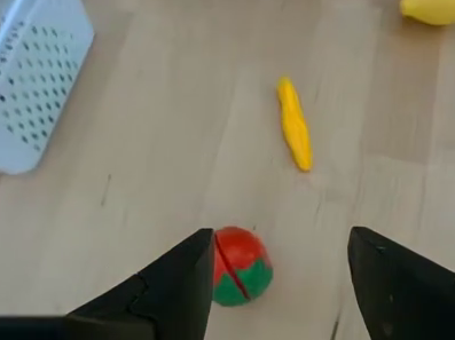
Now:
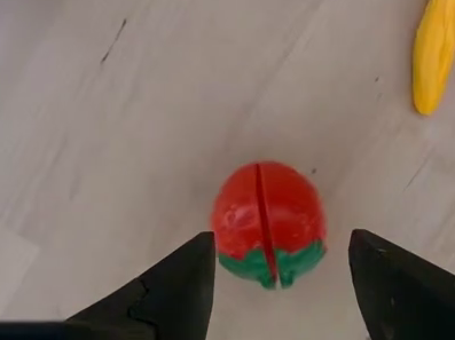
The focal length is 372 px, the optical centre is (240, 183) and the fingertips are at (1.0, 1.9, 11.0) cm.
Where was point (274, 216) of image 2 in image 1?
[231, 257]
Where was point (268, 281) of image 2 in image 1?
[237, 300]
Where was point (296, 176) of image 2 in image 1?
[242, 232]
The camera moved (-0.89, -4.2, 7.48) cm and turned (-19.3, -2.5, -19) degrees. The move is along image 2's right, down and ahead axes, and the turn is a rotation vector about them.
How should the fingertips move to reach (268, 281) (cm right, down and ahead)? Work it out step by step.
In image 1: (237, 300)
Lens distortion: small
With the camera's turn undone = (237, 300) rotated by (19.3, 2.5, 19) degrees = (237, 169)
Shift in y = 169 - 281 = -112 px
Pixels from centre = 169 - 183 = -14 px
Depth = (focal length × move down - pixels from centre × move ahead) / shift = (372 × (-4.2) - (-14) × 7.48) / (-112) = (-1562.4 - (-104.72)) / (-112) = -1457.68 / (-112) = 13.0 cm
Right of the camera = (x - centre x) × depth / focal length = (268 - 240) × 13.0 / 372 = 1.0 cm
Down from the camera = (y - centre y) × depth / focal length = (281 - 183) × 13.0 / 372 = 3.4 cm
From the fingertips = (right, down, depth) - fingertips = (1.0, 3.4, 13.0) - (1.0, 1.9, 11.0) = (0.0, 1.5, 2.0) cm
Is that point where the fingertips would close? no
